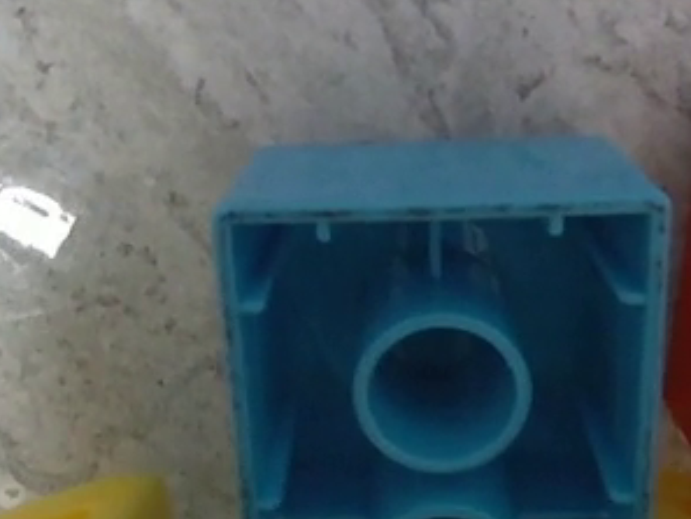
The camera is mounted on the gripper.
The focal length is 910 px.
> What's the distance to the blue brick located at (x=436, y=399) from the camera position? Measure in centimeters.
I'd say 7.9 cm.
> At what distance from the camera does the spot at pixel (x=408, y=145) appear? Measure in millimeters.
The camera is 81 mm from the spot at pixel (x=408, y=145).
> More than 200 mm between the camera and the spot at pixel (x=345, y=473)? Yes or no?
no
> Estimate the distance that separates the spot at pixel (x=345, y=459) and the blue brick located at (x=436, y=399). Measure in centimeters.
Best guess: 1.1 cm.
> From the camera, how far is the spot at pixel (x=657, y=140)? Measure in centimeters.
It's roughly 8.3 cm from the lens.
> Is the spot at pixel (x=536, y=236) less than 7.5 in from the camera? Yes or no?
yes
